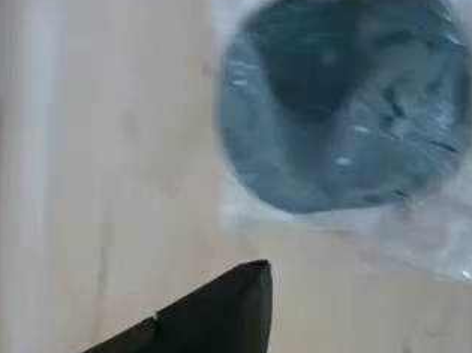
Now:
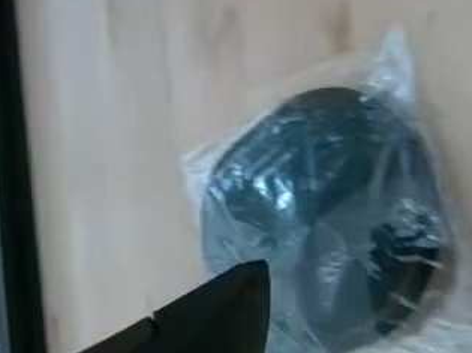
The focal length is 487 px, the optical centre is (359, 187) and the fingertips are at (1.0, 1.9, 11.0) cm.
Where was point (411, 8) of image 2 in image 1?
out of view
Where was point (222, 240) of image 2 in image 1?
[241, 90]
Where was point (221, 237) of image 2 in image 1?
[240, 87]
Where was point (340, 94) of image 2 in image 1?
out of view
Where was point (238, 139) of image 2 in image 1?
out of view
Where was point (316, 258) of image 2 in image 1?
[338, 125]
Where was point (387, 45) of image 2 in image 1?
out of view
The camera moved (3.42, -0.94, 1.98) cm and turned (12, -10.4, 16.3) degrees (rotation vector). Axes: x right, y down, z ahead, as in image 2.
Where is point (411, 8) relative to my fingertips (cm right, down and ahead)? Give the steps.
Match in image 1: out of view, so can't triangulate
Depth by eye ≈ 12.4 cm
Right of the camera = (x − centre x) × depth / focal length = (411 − 359) × 12.4 / 487 = 1.3 cm
Down from the camera = (y − centre y) × depth / focal length = (8 − 187) × 12.4 / 487 = -4.6 cm
Offset = (right, down, depth) − fingertips = (1.3, -4.6, 12.4) − (1.0, 1.9, 11.0) = (0.3, -6.5, 1.4) cm
Between the fingers? no
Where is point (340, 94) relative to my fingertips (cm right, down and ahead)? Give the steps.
Match in image 1: out of view, so can't triangulate
Depth by eye ≈ 13.2 cm
Right of the camera = (x − centre x) × depth / focal length = (340 − 359) × 13.2 / 487 = -0.5 cm
Down from the camera = (y − centre y) × depth / focal length = (94 − 187) × 13.2 / 487 = -2.5 cm
Offset = (right, down, depth) − fingertips = (-0.5, -2.5, 13.2) − (1.0, 1.9, 11.0) = (-1.5, -4.4, 2.2) cm
Between the fingers? no
